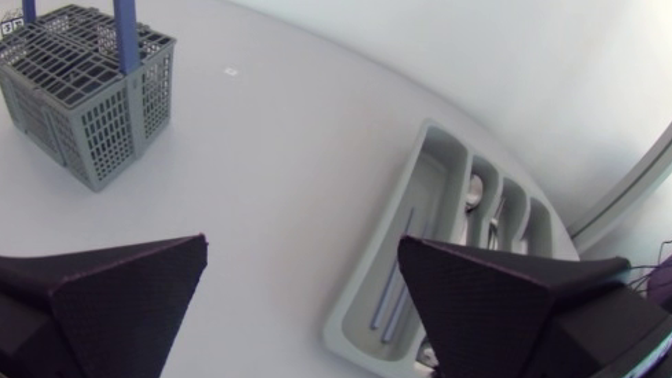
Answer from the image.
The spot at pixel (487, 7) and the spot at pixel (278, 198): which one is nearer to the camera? The spot at pixel (278, 198).
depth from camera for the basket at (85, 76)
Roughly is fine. 8 inches.
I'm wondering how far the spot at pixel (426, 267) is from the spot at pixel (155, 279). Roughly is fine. 3 inches.
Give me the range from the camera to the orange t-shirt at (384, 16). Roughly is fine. I can't spot any orange t-shirt.
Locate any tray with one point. (429, 165)
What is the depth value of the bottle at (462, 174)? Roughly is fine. There isn't a bottle in this view.
